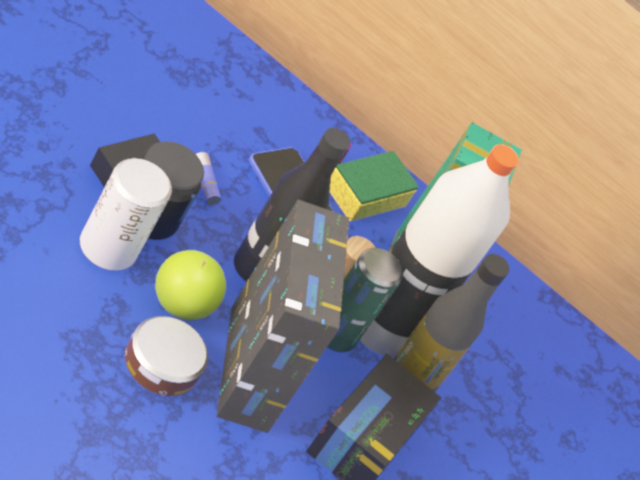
distance camera the can at column 166, row 356
[meters] No need to be exact.
Answer:
2.3
How far is the spot at pixel column 340, row 73 from where the picture was taken? [meters] No need to be exact.
Answer:
2.9
From the camera, how far is the spot at pixel column 473, row 264? [meters] No need to be exact.
Answer:
2.3
Guess how far the battery at column 209, row 181 is from the lens. [meters] No need to be exact.
Answer:
2.5
Distance, the can at column 166, row 356 to the spot at pixel column 473, row 264? [meters] No need to be exact.
Answer:
0.3
Depth to the box at column 373, row 422, please. [meters] No need to be exact.
Answer:
2.3
